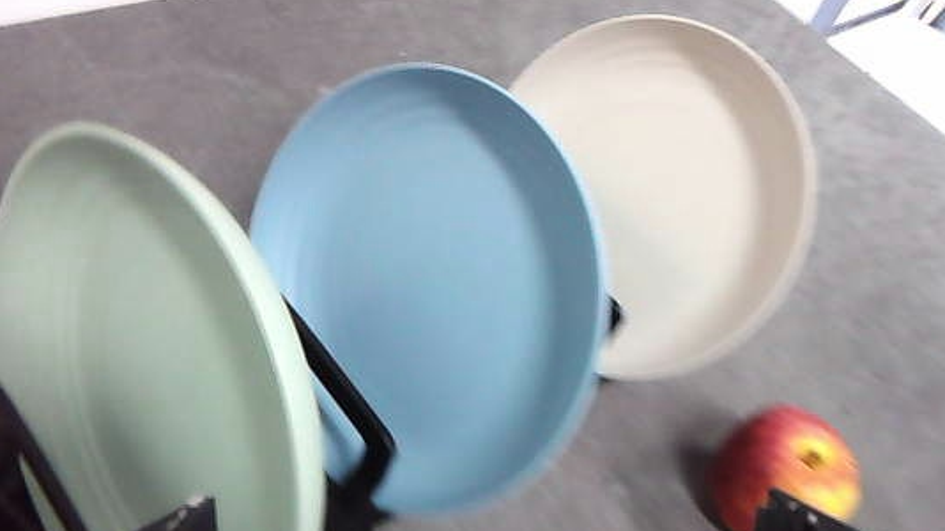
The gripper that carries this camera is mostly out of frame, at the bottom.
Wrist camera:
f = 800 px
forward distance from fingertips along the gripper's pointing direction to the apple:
265 mm
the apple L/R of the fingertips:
right
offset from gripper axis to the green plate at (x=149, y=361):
left: 134 mm, down: 40 mm
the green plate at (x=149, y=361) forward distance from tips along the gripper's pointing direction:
181 mm
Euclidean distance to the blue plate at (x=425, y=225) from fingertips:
266 mm
